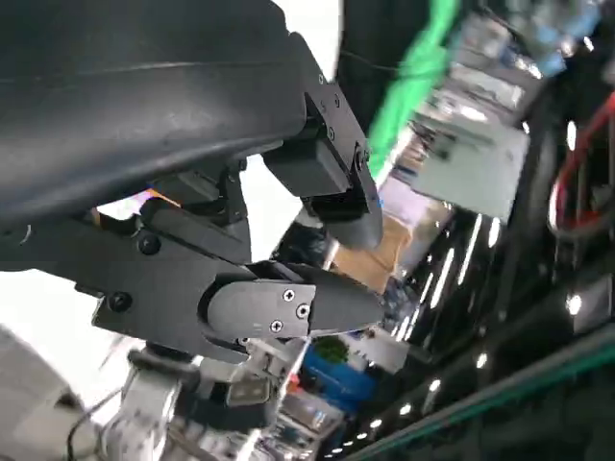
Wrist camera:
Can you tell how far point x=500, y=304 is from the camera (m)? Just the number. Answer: 3.24
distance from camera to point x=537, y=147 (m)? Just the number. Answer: 3.73
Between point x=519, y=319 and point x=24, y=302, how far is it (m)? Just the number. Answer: 3.17
